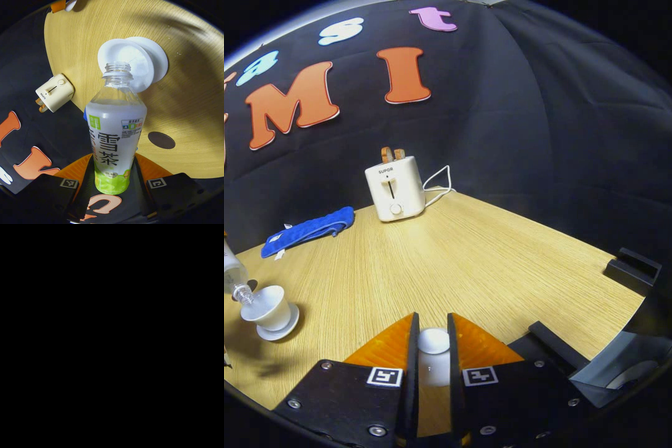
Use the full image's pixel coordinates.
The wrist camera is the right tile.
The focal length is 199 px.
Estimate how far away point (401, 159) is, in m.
0.532
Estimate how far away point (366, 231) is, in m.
0.529
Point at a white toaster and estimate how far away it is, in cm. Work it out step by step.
Pixel: (395, 189)
Edges: (371, 197), (421, 182)
Apparent span = sqrt((421 - 371)^2 + (197 - 182)^2) = 52 px
True span ≈ 14.6 cm
Distance from the camera = focal length * true span / apparent span = 199 * 14.6 / 52 = 55.9 cm
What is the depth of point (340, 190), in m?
0.721
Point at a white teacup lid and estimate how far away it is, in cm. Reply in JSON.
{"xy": [433, 341], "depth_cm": 10.7}
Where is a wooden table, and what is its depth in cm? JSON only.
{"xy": [478, 261], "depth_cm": 27.4}
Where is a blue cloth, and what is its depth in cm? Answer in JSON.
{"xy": [308, 229], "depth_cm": 58.1}
